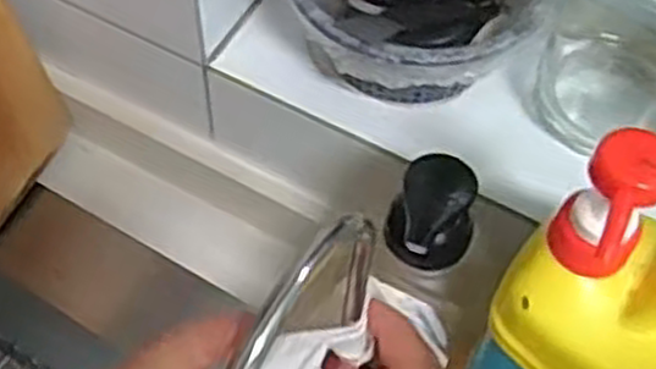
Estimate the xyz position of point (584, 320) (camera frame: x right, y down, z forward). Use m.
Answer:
(0.102, 0.055, 0.373)

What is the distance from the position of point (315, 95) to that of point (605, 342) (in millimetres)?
235

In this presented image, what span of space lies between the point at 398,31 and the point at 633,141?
0.512 feet

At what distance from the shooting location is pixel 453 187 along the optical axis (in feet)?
1.390

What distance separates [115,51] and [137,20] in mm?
33

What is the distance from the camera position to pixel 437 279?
468 mm

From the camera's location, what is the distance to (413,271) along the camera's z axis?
0.469 m

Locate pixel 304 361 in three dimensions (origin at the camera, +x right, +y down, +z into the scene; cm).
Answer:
(-1.2, 8.6, 44.0)

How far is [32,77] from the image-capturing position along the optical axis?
1.924 ft

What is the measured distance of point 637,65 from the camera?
19.06 inches

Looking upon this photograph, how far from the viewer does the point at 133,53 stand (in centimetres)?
57.5

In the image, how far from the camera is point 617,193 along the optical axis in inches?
13.09

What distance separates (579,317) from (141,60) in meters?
0.328

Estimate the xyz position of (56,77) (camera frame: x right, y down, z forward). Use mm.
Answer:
(-181, -71, 598)

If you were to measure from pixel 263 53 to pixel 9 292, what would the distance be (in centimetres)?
30.0

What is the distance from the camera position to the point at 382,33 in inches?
17.99

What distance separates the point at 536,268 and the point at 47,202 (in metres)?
0.436

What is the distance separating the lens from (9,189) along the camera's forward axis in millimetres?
610
